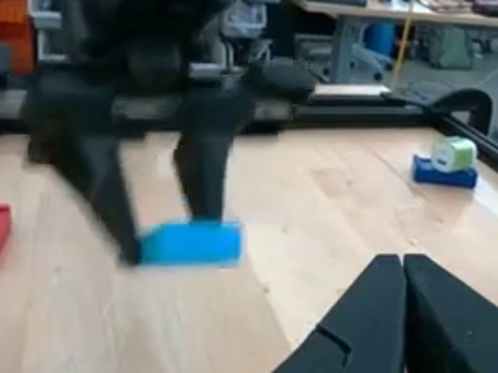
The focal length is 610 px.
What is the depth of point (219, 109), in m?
0.299
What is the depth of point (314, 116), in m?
0.704
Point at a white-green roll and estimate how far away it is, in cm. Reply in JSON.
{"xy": [456, 151], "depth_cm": 57.8}
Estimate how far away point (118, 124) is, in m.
0.273
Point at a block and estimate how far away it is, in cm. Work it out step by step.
Position in the image: (198, 243)
Endpoints: (140, 244), (239, 244)
Size in pixels = 239 − 140 = 99 px
Actual size ≈ 4.3 cm
Distance = focal length × actual size / size in pixels = 610 × 4.3 / 99 = 26.5 cm
